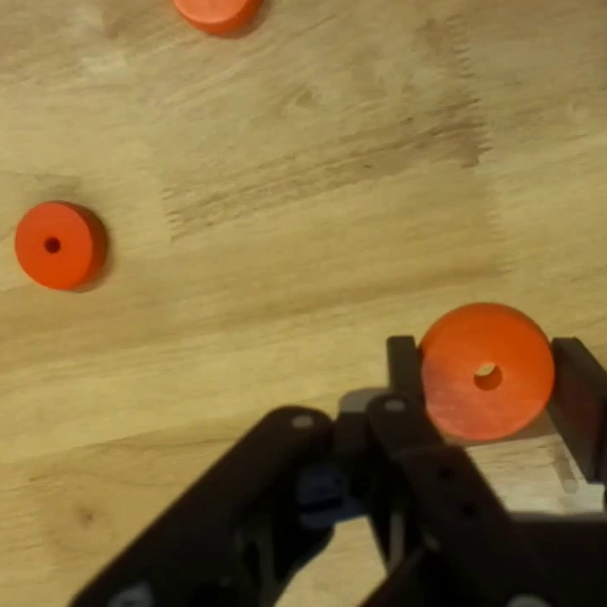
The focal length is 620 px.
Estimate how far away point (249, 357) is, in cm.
26.1
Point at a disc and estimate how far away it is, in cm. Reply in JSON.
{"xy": [461, 372], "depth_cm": 15.6}
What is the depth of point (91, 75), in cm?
25.6
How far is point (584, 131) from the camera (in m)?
0.234
